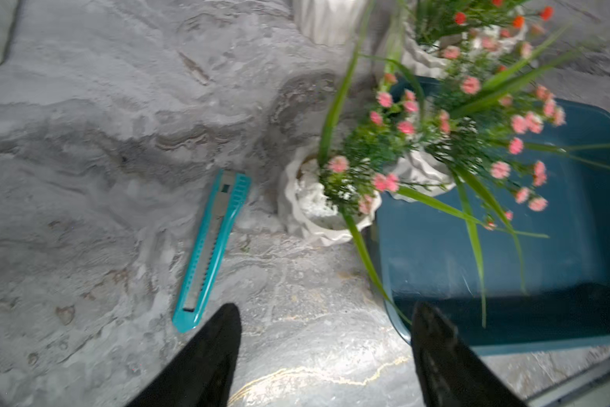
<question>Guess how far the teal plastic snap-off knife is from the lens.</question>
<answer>26.3 centimeters.</answer>
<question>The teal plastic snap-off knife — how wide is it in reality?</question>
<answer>2.8 centimeters.</answer>
